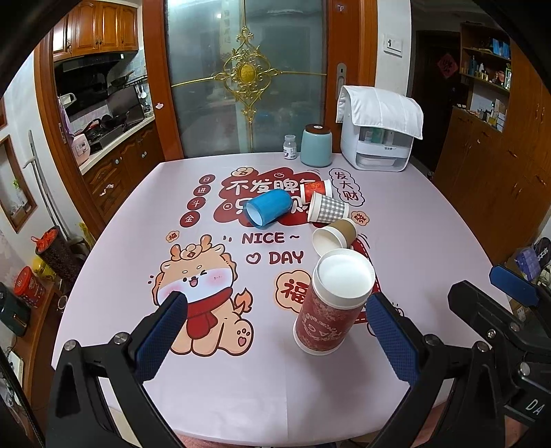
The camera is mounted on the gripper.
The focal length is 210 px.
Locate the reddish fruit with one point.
reddish fruit not visible
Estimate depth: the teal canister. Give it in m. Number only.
0.66
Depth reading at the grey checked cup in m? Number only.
0.46
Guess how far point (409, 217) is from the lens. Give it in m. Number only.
0.52
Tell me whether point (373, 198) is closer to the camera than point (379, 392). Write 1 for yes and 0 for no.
0
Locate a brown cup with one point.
(334, 236)
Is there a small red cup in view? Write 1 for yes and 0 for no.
1
